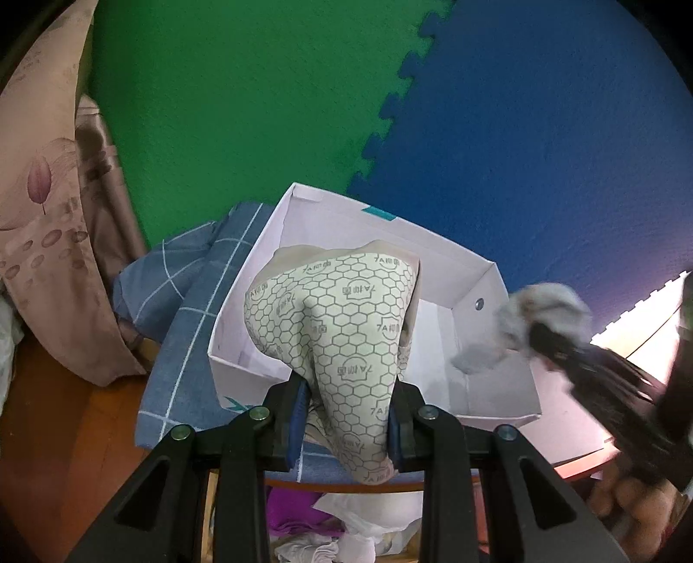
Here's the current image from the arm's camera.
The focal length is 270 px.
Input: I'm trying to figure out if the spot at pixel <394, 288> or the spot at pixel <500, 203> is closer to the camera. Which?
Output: spot at pixel <394, 288>
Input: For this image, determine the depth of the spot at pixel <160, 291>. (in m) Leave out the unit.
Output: 0.374
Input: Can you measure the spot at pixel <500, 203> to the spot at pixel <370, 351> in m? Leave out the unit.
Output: 0.469
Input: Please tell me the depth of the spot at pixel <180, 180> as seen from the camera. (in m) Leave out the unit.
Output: 0.412
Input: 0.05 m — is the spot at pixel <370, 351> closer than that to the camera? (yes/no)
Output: No
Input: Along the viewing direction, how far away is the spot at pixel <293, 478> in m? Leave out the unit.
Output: 0.190
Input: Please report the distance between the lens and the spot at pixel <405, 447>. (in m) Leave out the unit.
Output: 0.069
